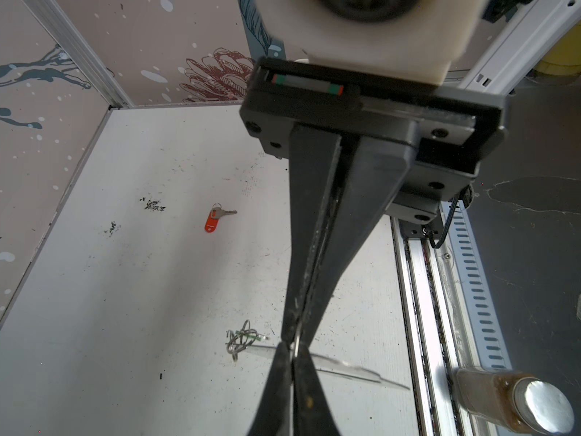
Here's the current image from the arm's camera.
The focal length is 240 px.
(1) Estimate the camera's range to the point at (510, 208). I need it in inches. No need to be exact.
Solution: approx. 18 inches
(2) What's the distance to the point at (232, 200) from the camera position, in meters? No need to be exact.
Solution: approx. 0.51 meters
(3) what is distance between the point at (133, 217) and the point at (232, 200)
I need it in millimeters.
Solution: approx. 216 millimeters
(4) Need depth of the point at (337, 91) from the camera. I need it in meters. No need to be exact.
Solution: approx. 0.09 meters
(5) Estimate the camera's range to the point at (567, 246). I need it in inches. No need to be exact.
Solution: approx. 16 inches
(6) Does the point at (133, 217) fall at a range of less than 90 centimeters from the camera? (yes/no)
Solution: yes
